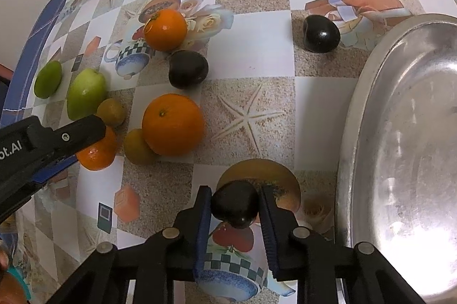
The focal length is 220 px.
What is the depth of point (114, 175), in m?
0.165
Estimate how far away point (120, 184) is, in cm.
16.2
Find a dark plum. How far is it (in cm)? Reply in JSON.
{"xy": [234, 204], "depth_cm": 11.4}
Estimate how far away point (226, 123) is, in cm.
14.6
